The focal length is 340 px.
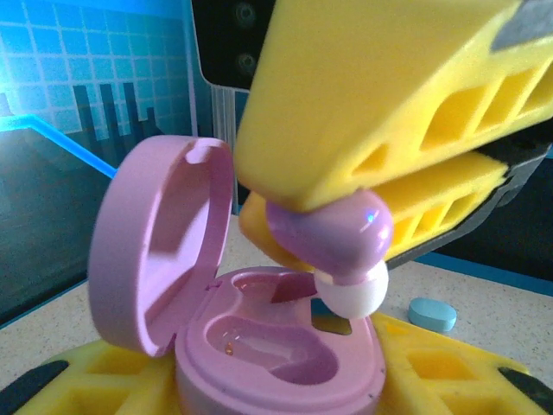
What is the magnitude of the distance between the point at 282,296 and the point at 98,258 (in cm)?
5.3

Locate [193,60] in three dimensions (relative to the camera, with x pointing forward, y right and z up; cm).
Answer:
(67.9, -16.7, 29.8)

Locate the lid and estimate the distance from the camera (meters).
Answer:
[159,252], 0.070 meters

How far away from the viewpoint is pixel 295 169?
46 mm

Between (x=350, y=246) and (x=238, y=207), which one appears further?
(x=238, y=207)

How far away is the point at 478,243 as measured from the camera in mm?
600

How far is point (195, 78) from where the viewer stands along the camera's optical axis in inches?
27.33

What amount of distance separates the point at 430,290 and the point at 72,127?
60.5cm

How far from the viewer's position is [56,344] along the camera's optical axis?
0.42m

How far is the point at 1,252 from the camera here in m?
0.45

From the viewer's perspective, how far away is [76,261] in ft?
1.80

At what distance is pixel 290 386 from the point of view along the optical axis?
0.05 metres

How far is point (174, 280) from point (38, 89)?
512 millimetres

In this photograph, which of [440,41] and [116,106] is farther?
[116,106]

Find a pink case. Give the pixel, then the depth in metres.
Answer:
[276, 354], 0.061 metres

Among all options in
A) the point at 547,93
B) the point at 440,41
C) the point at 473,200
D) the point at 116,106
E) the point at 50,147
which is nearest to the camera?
the point at 440,41

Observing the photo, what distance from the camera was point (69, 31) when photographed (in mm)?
472

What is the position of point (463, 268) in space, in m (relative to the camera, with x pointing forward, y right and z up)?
(0.602, 0.337, -0.111)

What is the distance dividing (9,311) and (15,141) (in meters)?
0.24
